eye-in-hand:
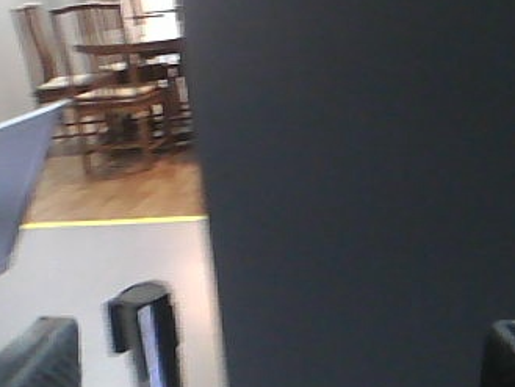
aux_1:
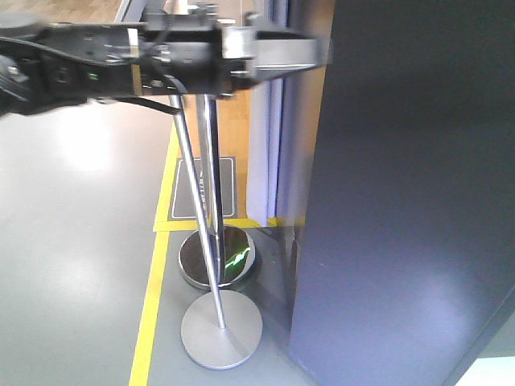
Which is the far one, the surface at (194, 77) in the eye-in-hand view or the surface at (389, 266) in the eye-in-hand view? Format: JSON {"value": "surface at (194, 77) in the eye-in-hand view"}
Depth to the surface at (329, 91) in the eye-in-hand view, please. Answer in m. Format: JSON {"value_m": 0.379}
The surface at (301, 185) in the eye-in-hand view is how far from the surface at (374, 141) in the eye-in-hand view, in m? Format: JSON {"value_m": 0.051}
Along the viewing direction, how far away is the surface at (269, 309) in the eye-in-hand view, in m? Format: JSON {"value_m": 0.421}
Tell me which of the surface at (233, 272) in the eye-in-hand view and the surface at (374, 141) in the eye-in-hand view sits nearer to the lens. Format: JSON {"value": "surface at (374, 141) in the eye-in-hand view"}
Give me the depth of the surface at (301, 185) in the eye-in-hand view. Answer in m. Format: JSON {"value_m": 0.407}
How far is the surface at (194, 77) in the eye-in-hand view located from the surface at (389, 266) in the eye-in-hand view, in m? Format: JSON {"value_m": 0.168}
